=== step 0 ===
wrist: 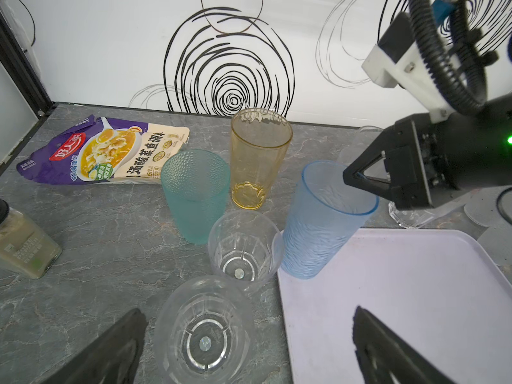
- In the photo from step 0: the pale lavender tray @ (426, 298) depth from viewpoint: 33 centimeters
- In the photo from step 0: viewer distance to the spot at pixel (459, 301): 33 centimeters
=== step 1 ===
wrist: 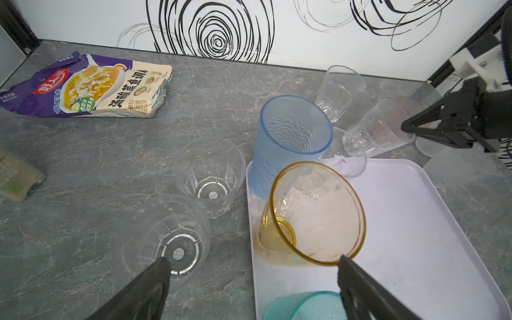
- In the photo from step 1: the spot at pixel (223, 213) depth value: 27 centimeters
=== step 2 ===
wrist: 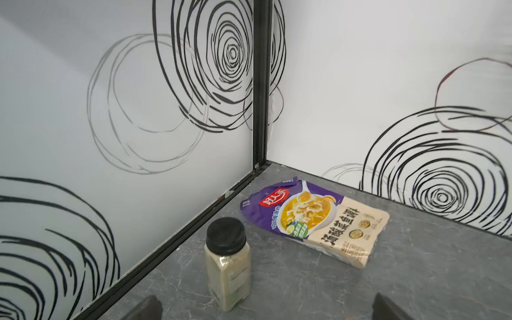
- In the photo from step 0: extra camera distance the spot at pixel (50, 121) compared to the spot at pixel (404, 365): 35 centimeters
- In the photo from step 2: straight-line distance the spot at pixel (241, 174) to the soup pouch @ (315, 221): 28 centimeters
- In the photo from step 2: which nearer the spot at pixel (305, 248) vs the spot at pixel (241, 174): the spot at pixel (305, 248)
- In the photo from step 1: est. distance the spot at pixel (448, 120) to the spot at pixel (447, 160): 13 centimeters
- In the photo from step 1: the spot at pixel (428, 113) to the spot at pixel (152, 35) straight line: 61 centimeters
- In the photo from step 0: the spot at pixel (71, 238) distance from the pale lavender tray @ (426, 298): 52 centimeters
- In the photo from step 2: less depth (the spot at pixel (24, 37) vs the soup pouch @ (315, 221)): the spot at pixel (24, 37)
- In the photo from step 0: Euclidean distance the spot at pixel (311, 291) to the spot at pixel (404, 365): 25 centimeters
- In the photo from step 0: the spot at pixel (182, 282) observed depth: 28 centimeters
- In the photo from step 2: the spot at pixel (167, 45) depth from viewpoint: 35 centimeters
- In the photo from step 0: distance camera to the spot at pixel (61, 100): 49 centimeters
